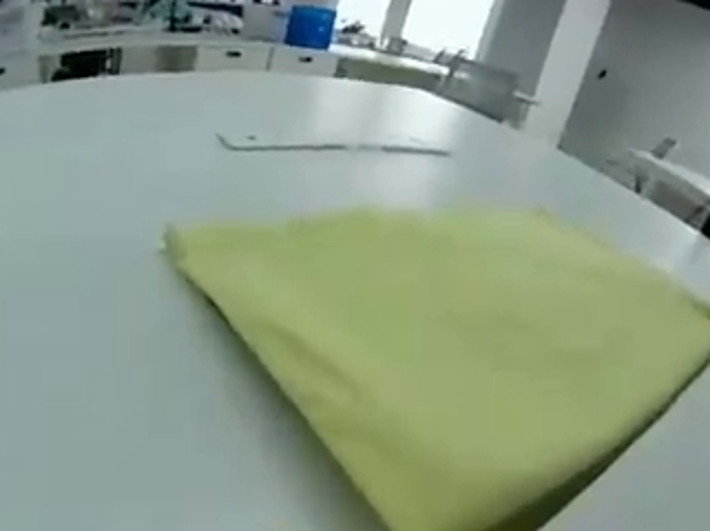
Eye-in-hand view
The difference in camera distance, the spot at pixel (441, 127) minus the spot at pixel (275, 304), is 58.2 centimeters.
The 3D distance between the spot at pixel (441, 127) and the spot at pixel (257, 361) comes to 68.2 centimeters.
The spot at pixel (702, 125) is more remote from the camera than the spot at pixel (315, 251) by 353.4 centimeters.
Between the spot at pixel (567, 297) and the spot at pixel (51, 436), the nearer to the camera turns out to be the spot at pixel (51, 436).
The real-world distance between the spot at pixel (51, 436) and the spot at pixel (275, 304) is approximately 10.7 centimeters.
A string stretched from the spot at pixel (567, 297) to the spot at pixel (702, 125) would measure 516.2 centimeters.
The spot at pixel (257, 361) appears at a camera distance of 18.7 centimeters.
